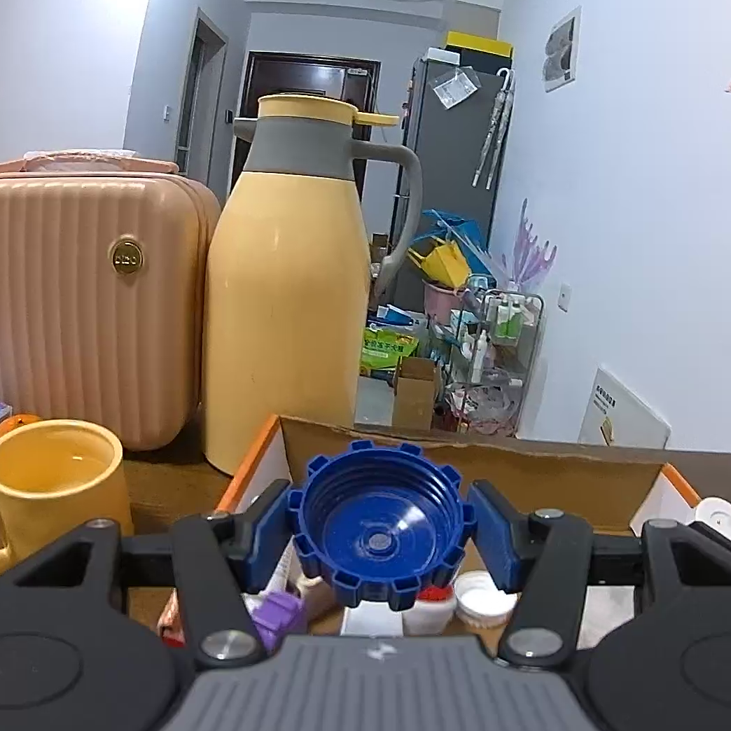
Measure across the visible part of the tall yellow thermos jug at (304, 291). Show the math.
Physical span ≈ 13.3 cm
Endpoints: (207, 271), (367, 304)
Span in the image = sqrt((367 - 207)^2 + (304 - 271)^2) = 163 px
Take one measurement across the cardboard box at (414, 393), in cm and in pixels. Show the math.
Physical span ≈ 17.3 cm
Endpoints: (394, 392), (436, 395)
Span in the image = sqrt((436 - 394)^2 + (395 - 392)^2) = 42 px
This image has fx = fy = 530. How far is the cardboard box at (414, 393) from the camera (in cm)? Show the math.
Distance from the camera = focal length * physical span / span in the image = 530 * 17.3 / 42 = 218.3 cm
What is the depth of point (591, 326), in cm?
158.6
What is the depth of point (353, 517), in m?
0.15
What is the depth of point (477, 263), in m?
2.37
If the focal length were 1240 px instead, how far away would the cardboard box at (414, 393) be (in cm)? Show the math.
Distance from the camera = focal length * physical span / span in the image = 1240 * 17.3 / 42 = 510.8 cm
